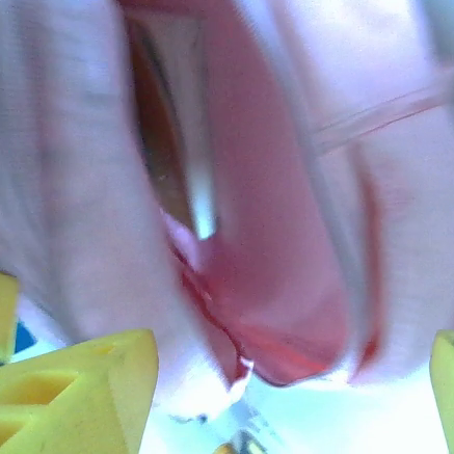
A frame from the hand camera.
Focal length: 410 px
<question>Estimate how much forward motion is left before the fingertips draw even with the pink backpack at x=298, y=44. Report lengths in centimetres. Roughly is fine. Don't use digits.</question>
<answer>nine centimetres</answer>
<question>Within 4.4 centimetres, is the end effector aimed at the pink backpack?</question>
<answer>no</answer>
